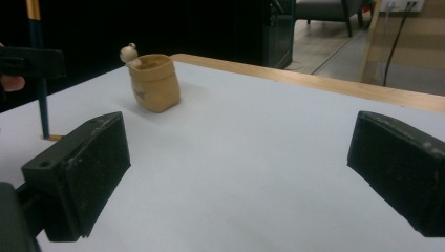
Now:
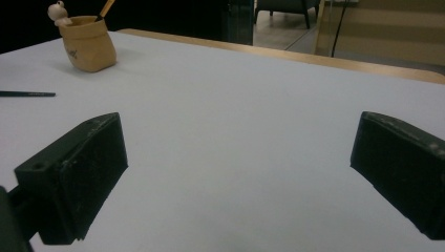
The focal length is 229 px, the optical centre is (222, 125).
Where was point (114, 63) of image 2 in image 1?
[179, 101]
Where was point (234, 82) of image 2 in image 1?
[319, 132]
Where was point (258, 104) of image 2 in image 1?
hidden
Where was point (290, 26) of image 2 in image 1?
[329, 35]
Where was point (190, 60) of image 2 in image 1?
[259, 98]
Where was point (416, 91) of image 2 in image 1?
out of view
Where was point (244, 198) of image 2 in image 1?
out of view
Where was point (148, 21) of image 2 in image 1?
[191, 38]
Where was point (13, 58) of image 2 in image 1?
[80, 92]
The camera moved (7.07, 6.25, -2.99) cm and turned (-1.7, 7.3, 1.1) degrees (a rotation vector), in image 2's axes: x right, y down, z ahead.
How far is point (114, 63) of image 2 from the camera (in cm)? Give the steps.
Same point in image 1: (179, 101)
Lens distortion: small
Without the rotation = (179, 101) rotated by (1.7, -7.3, -1.1) degrees = (147, 94)
Parallax in x = 147 - 114 = 33 px
Pixels from centre = 147 - 222 = -75 px
Depth = (focal length * move right - pixels from centre * move ahead) / parallax = (229 * 7.07 - (-75) * (-2.99)) / 33 = (1619.03 - 224.25) / 33 = 1394.78 / 33 = 42.3 cm
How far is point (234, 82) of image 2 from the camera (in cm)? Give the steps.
Same point in image 1: (319, 132)
Lens distortion: small
Without the rotation = (319, 132) rotated by (1.7, -7.3, -1.1) degrees = (286, 124)
Parallax in x = 286 - 234 = 52 px
Pixels from centre = 286 - 222 = 64 px
Depth = (focal length * move right - pixels from centre * move ahead) / parallax = (229 * 7.07 - 64 * (-2.99)) / 52 = (1619.03 - (-191.36)) / 52 = 1810.39 / 52 = 34.8 cm
